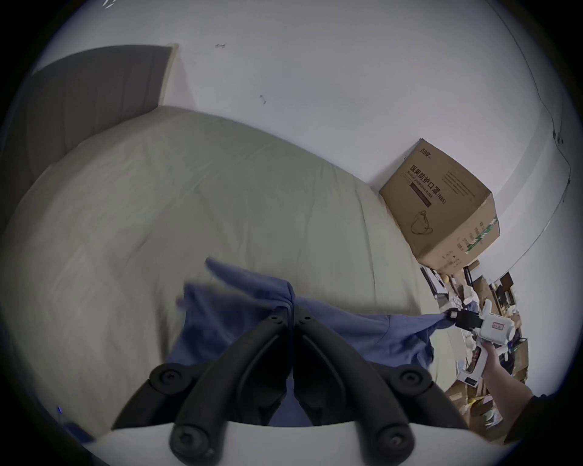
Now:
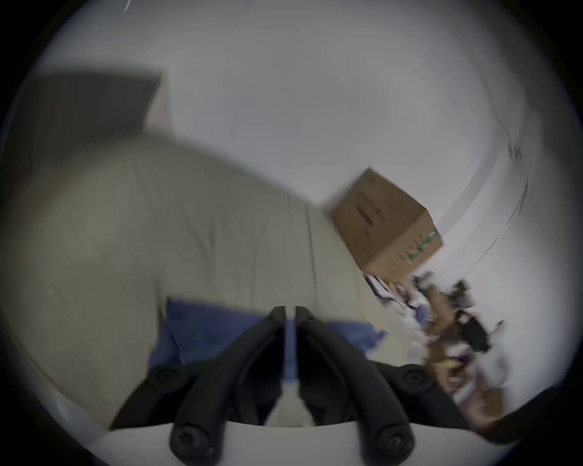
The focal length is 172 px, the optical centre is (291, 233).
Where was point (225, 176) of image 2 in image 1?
[256, 151]
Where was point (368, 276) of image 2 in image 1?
[424, 268]
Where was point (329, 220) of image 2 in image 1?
[381, 200]
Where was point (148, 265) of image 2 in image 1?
[144, 276]
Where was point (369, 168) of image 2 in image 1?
[422, 140]
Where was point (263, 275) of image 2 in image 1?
[307, 279]
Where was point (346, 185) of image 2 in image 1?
[397, 160]
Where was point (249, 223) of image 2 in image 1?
[288, 206]
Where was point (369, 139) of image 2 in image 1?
[420, 107]
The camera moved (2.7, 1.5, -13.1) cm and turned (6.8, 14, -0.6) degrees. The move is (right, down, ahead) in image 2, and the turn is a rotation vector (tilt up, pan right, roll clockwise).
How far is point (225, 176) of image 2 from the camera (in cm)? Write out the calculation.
Match in image 1: (256, 151)
Lens distortion: too large to triangulate
Depth ≈ 66.7 cm
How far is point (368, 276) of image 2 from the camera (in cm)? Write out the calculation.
Match in image 1: (424, 268)
Lens distortion: too large to triangulate
Depth ≈ 88.1 cm
